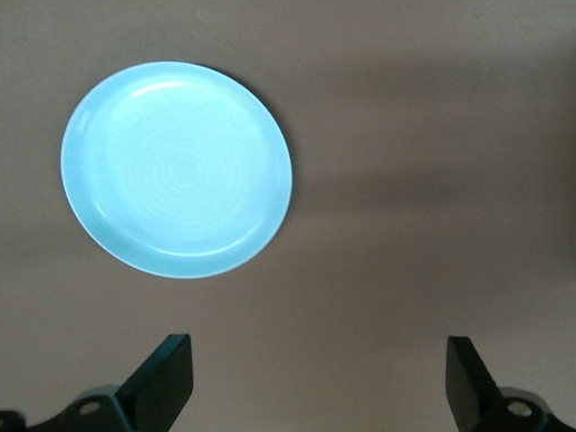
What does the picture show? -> A round light blue plate lies on a plain grey-brown surface, with two black gripper fingers at the bottom edge.
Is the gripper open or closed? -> It's open.
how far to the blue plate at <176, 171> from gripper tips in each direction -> Left by 13.7 cm, up by 6.6 cm, forward by 21.6 cm.
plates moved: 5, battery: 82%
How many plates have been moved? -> 5 plates have been moved.
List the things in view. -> Blue plate, two black gripper fingers, plain surface
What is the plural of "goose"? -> Geese
